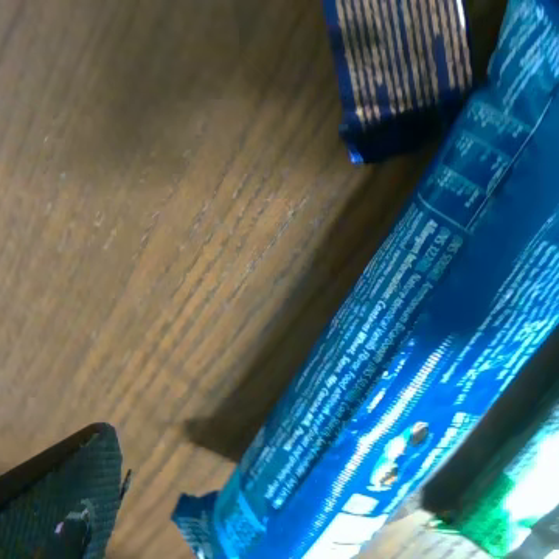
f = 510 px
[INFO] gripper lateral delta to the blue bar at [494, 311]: Right by 3.6cm.
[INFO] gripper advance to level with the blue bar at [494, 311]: 2.7cm.
